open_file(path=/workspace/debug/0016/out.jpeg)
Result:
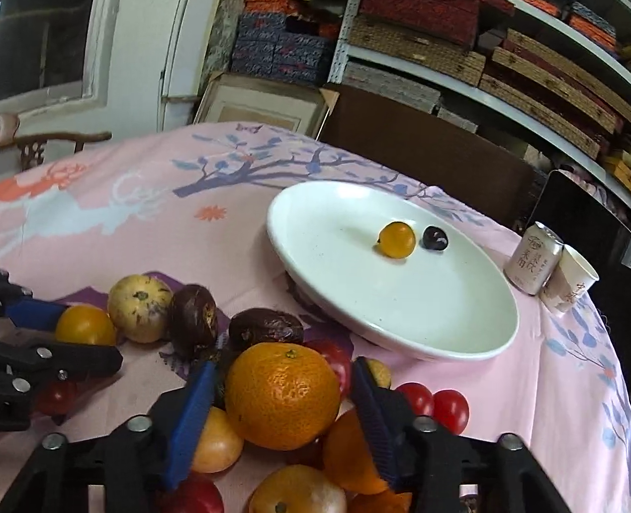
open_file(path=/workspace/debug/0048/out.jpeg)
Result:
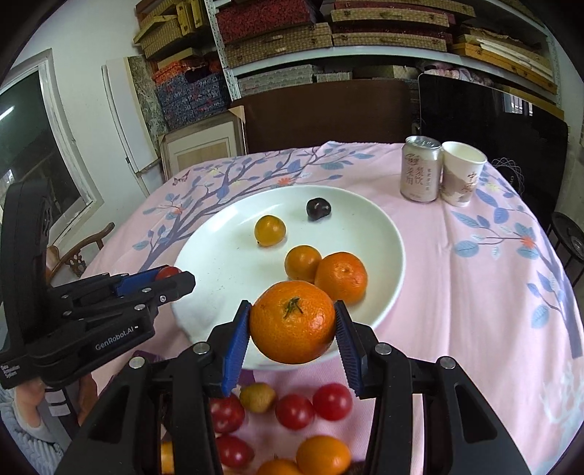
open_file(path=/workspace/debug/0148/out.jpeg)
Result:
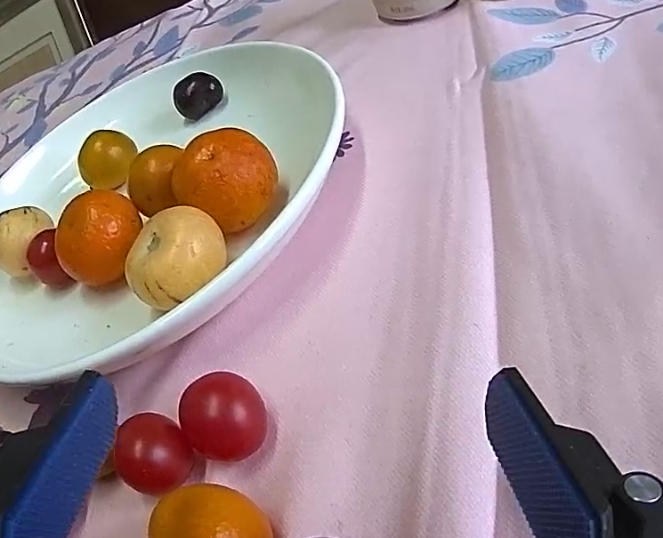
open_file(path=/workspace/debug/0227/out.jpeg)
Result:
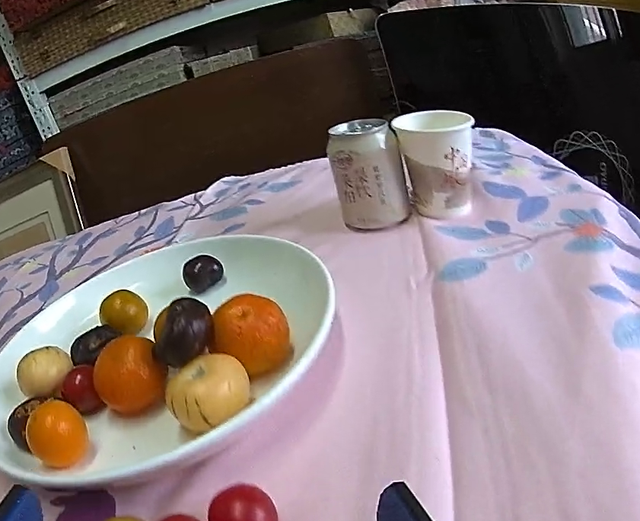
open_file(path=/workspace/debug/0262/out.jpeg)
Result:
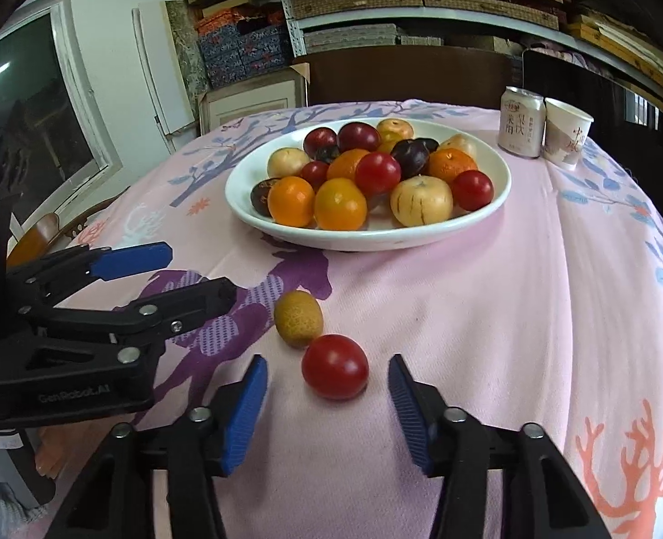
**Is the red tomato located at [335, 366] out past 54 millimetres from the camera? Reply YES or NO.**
YES.

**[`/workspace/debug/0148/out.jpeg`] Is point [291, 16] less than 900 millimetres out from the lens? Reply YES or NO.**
YES.

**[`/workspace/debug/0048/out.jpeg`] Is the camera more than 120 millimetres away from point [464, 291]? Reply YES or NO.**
YES.

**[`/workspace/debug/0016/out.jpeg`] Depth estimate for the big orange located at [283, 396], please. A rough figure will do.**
Somewhere near 98 millimetres.

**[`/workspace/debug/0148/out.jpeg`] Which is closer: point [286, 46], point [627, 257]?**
That's point [627, 257].

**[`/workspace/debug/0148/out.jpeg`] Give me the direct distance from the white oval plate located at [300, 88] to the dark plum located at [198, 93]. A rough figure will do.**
The distance is about 76 millimetres.

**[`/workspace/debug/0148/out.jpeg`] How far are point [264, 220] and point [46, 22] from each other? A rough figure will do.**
About 1154 millimetres apart.

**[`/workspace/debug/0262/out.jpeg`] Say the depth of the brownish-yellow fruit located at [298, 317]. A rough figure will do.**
It's roughly 136 millimetres from the lens.

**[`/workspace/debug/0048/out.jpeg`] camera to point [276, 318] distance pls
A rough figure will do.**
It's about 96 millimetres away.

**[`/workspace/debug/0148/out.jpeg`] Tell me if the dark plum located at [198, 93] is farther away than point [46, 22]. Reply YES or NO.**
NO.

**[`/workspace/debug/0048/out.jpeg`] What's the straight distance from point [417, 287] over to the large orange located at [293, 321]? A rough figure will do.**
~167 millimetres

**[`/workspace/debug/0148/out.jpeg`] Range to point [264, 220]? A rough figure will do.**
About 245 millimetres.

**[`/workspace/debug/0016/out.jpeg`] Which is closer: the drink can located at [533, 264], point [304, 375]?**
Point [304, 375] is closer to the camera.

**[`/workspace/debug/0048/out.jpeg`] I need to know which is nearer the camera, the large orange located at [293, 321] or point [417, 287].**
The large orange located at [293, 321], by the look of it.

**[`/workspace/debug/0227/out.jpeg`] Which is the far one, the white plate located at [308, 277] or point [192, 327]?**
Farther: the white plate located at [308, 277]

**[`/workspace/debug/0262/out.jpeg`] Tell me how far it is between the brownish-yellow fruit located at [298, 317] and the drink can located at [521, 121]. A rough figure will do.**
Roughly 355 millimetres in a straight line.

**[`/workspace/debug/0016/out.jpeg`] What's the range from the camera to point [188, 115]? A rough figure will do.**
1390 millimetres or so.

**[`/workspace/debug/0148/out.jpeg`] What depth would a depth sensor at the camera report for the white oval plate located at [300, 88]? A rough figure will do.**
I'd estimate 293 millimetres.

